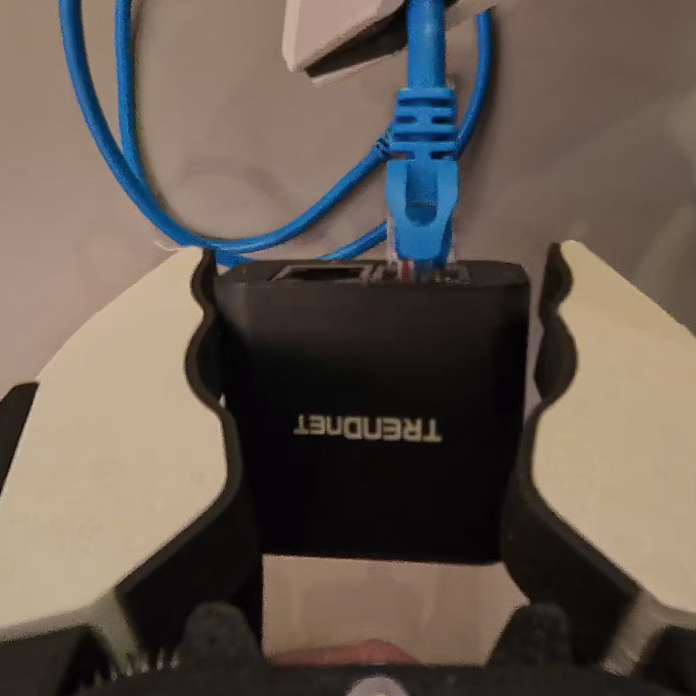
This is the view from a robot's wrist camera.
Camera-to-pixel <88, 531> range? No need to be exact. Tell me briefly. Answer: Close to 7 cm.
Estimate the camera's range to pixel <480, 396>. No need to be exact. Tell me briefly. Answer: About 10 cm.
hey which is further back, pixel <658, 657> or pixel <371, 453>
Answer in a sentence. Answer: Pixel <371, 453> is farther.
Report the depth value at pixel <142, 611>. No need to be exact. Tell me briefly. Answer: About 7 cm.
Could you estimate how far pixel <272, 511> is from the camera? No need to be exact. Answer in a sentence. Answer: I'd estimate 11 cm.
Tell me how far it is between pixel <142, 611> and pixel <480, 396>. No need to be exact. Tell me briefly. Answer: Somewhere around 6 cm.
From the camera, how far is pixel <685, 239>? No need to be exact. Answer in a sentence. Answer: I'd estimate 23 cm.
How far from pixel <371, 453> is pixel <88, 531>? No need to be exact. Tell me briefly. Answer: Roughly 5 cm.
